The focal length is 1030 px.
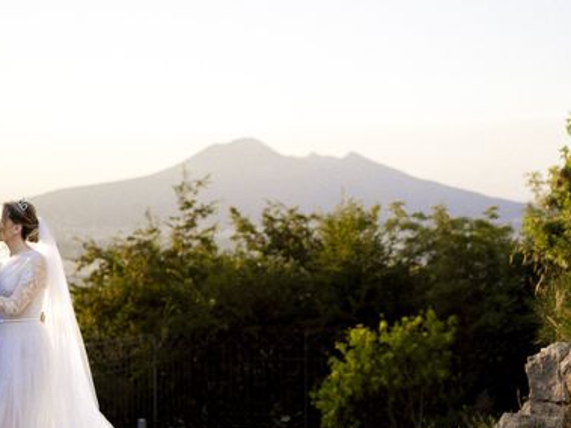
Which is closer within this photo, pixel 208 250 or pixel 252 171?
pixel 208 250

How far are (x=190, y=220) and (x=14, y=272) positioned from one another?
9.41 m

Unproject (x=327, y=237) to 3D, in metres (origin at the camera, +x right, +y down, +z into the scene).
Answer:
(0.70, 0.39, 17.05)

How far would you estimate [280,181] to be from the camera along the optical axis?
53.5 m

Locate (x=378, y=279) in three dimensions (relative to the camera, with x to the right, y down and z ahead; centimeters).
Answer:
(150, 105, 1644)

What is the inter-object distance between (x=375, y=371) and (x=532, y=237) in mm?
3106

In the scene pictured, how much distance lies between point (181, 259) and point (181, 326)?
4.71ft

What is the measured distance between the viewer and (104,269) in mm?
16956

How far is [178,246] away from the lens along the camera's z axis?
675 inches

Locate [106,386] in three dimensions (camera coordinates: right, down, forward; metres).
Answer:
(-2.52, 2.43, 14.64)

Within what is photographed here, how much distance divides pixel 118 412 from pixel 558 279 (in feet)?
21.1

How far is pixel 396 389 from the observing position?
13.8 meters

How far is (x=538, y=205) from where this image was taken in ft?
48.1

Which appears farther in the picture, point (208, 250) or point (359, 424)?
point (208, 250)

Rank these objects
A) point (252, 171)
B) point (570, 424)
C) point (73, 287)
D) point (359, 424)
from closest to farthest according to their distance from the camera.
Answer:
point (570, 424) < point (359, 424) < point (73, 287) < point (252, 171)

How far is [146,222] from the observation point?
56.2 ft

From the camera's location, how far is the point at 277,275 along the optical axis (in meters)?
16.5

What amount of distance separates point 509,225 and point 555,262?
2712mm

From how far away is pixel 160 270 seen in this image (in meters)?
16.6

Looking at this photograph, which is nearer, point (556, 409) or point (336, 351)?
point (556, 409)

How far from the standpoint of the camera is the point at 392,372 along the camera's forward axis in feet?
45.2

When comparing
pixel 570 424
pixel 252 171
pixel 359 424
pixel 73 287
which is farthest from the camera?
pixel 252 171

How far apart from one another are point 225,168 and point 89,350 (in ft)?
124
